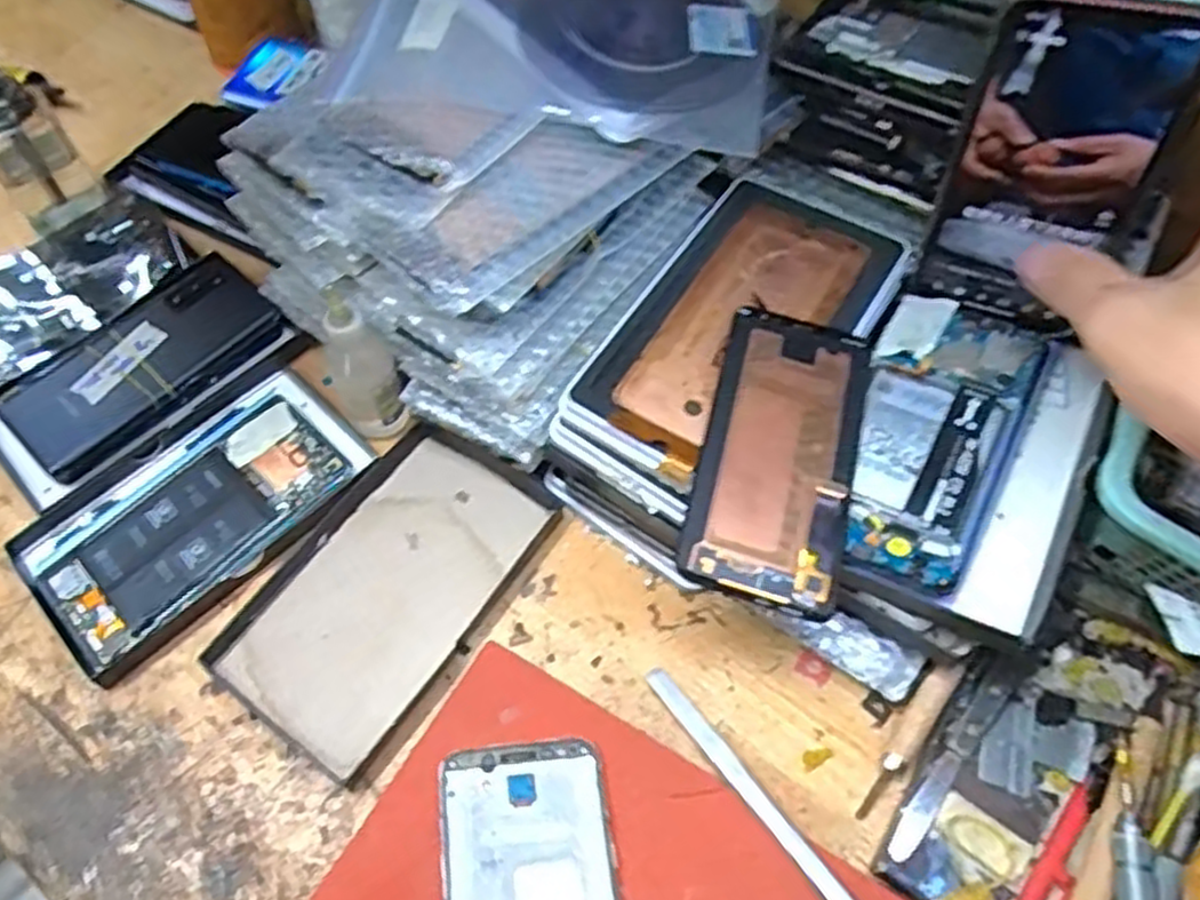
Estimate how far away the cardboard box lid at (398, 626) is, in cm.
42.8
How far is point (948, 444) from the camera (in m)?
0.374
